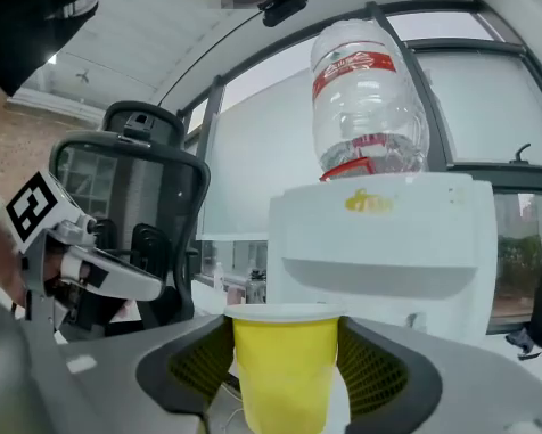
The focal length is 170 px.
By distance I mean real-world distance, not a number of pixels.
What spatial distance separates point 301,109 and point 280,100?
0.756 feet

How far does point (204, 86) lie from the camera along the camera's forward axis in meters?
1.618

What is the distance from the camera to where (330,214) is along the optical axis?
0.624 feet

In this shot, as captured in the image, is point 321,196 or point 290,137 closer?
point 321,196

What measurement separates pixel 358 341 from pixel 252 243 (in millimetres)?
1038

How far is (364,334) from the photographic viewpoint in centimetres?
5.6

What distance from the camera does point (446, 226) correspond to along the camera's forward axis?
0.118 m

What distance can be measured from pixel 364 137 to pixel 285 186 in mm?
764

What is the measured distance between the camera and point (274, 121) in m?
1.130

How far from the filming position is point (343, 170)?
240mm

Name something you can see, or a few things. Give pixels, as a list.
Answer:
- red label [358, 64]

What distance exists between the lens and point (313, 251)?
0.638 feet

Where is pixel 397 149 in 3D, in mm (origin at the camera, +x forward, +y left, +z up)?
(222, -194, 110)

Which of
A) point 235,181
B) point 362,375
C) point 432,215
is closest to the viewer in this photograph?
point 362,375

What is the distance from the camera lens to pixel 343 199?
0.186m

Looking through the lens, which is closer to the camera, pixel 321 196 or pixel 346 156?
pixel 321 196

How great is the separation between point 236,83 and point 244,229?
1.558 m

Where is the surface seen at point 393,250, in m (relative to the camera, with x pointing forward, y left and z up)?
(0.145, -0.121, -0.031)
